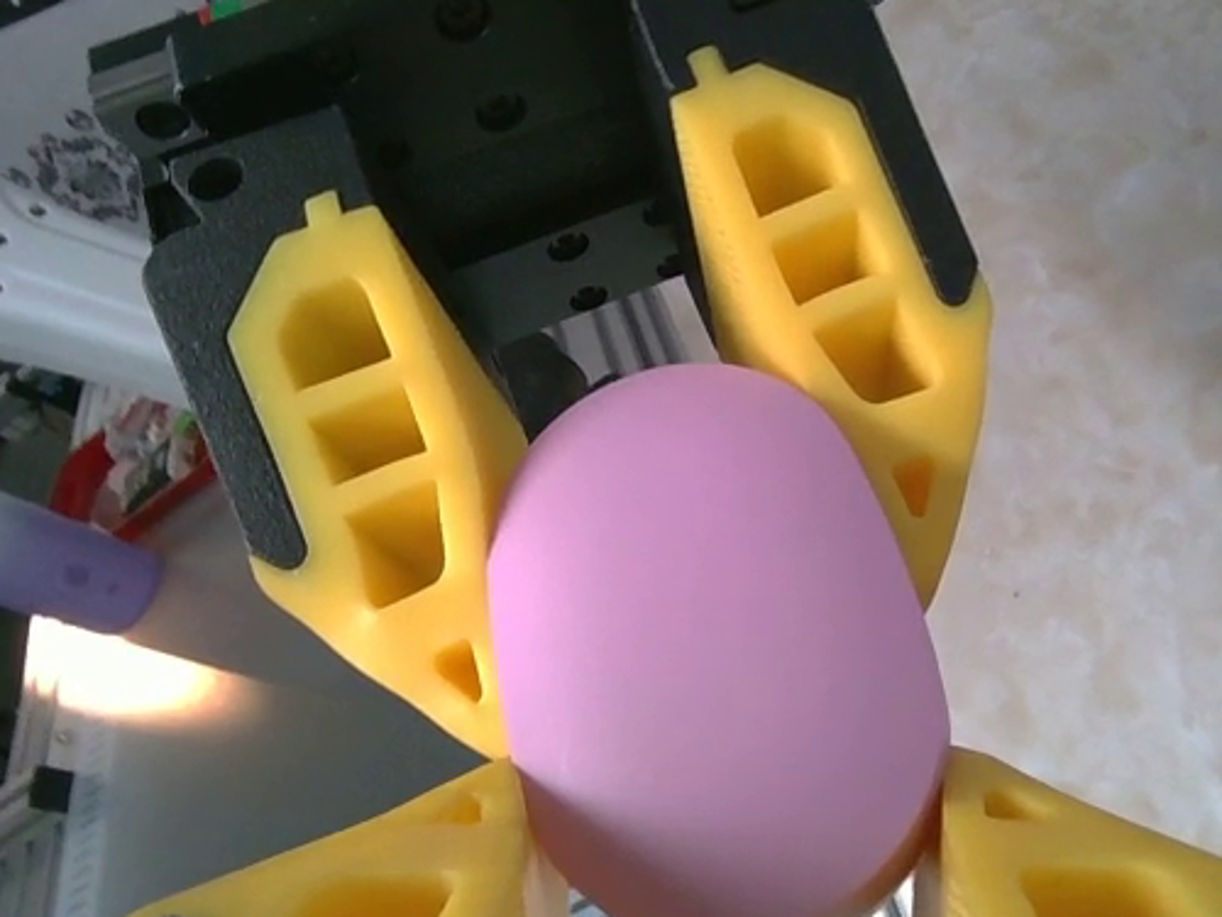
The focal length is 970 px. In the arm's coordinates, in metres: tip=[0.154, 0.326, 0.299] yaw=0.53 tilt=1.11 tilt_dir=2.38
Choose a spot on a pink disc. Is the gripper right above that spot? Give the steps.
Pink disc: pixel (724, 695)
Going straight down, the gripper lands at: (740, 814)
Error right in the picture: about 0.008 m
Error up in the picture: about 0.006 m
Picture right, in the arm's axes = (cos(yaw), sin(yaw)) = (cos(0.53), sin(0.53)) = (0.863, 0.506)
Picture up, in the arm's axes = (-sin(yaw), cos(yaw)) = (-0.506, 0.863)
Move = error right * picture right + error up * picture up = 0.008 * (0.863, 0.506) + 0.006 * (-0.506, 0.863) = (0.004, 0.009) m
Goal = tip + move = (0.154, 0.326) + (0.004, 0.009) = (0.158, 0.335) m
Length of the move = sqrt(0.004^2 + 0.009^2) = 0.010 m
Lined up (within 0.02 m)? 0.010 < 0.02, so yes
